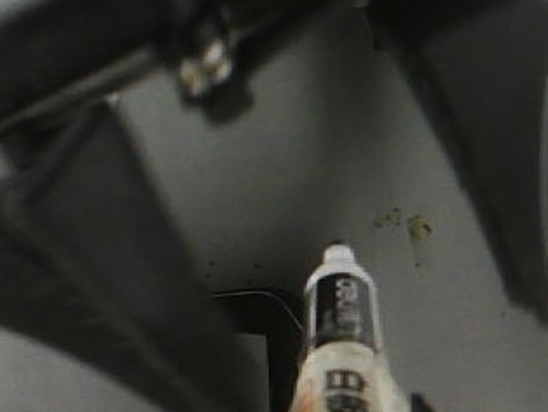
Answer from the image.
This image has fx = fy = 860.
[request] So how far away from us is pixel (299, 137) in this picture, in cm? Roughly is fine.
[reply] 125cm
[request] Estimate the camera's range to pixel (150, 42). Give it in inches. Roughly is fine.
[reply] 5in
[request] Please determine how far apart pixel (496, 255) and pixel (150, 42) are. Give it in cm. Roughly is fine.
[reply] 8cm
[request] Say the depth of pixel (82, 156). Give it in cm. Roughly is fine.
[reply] 14cm
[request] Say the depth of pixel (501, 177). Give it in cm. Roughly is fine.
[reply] 15cm
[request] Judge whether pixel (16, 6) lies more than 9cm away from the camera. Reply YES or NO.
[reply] YES
